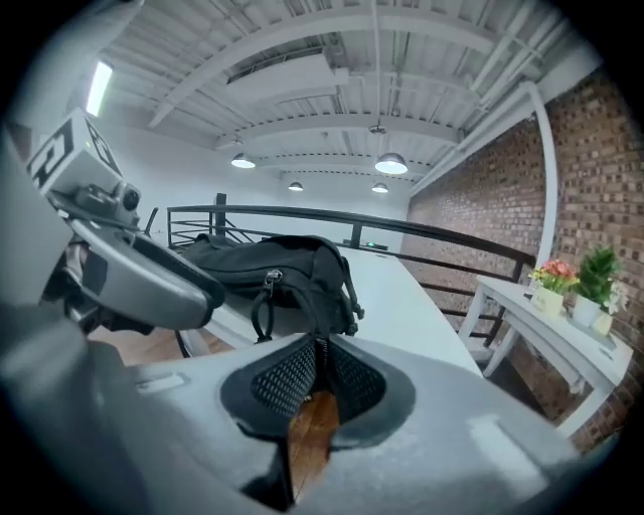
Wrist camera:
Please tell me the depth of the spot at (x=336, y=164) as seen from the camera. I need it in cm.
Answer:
I'd say 426.2 centimeters.
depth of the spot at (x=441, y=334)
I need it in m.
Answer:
Close to 0.196 meters.
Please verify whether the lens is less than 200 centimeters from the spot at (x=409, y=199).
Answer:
no
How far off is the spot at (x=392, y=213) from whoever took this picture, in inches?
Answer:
Maybe 226.5 inches.
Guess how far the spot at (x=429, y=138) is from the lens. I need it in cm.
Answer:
It's about 194.1 centimeters away.
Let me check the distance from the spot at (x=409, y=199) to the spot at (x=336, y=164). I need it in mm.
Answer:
The distance is about 3289 millimeters.
